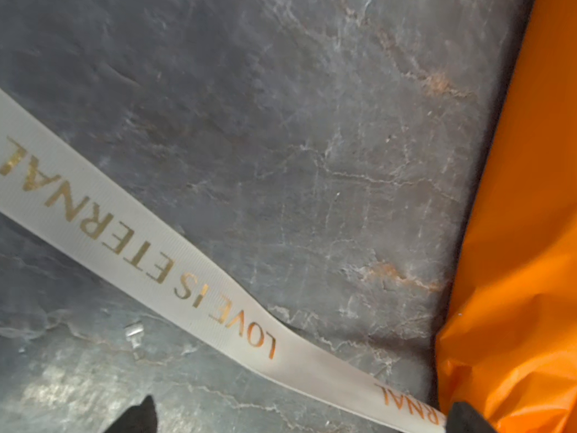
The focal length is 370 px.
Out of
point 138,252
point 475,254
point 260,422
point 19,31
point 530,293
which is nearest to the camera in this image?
point 19,31

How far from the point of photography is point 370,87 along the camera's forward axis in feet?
0.581

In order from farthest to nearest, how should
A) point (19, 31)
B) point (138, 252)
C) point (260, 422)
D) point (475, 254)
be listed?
point (475, 254)
point (260, 422)
point (138, 252)
point (19, 31)

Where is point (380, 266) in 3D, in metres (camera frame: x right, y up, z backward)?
(0.049, -0.025, -0.199)

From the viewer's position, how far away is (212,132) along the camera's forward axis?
13.8cm

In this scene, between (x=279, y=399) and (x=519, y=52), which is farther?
(x=519, y=52)

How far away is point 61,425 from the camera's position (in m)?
0.125

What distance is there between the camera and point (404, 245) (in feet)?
0.680

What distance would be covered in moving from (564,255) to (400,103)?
10.6cm

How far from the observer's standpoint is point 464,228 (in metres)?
0.237

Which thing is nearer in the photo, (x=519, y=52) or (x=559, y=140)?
(x=559, y=140)

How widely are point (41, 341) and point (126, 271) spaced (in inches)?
1.23

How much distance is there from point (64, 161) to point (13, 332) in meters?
0.051

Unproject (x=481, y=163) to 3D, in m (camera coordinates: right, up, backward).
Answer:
(0.124, 0.032, -0.237)

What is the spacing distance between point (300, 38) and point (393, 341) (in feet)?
0.522

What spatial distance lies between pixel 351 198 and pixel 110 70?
0.371ft

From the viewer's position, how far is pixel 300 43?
0.502 ft

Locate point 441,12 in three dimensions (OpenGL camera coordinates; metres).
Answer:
(0.081, 0.101, -0.196)

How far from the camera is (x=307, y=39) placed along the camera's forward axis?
6.08 inches

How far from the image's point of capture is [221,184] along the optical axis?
14.3cm

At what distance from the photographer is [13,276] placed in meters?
0.112

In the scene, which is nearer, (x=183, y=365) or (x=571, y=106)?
(x=183, y=365)

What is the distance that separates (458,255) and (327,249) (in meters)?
0.109
